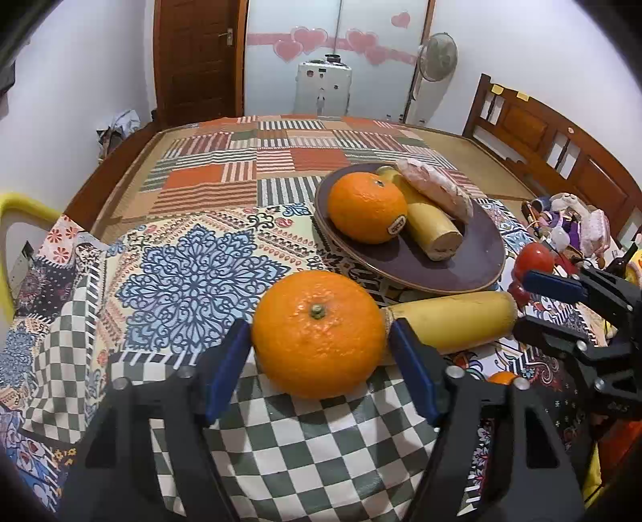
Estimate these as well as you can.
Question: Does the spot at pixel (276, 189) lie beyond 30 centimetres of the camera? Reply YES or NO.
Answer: YES

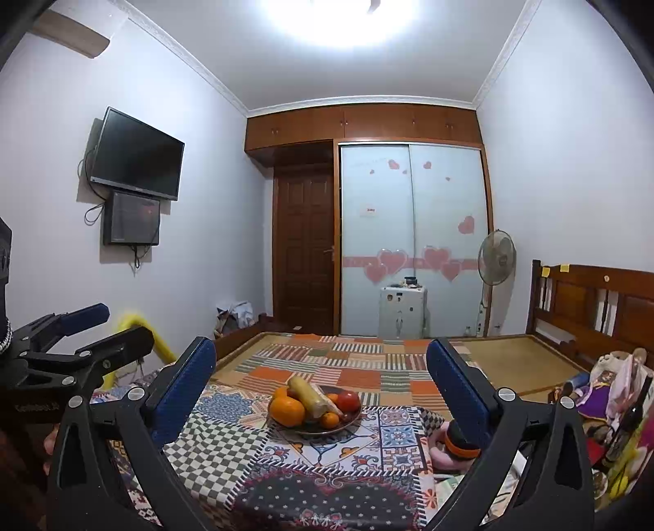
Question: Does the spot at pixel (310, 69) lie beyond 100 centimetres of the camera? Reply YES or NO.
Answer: YES

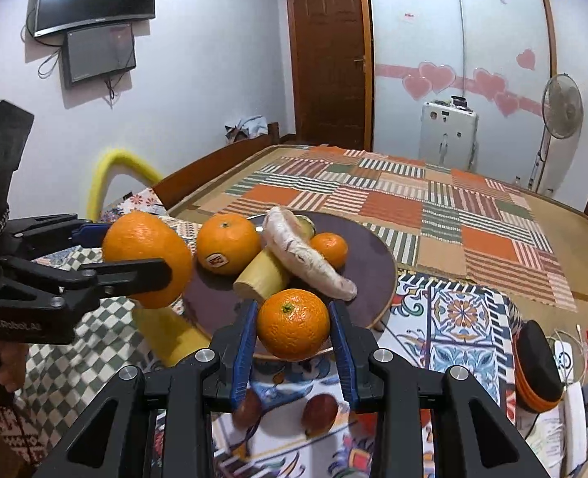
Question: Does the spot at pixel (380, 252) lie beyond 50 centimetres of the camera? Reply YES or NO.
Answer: NO

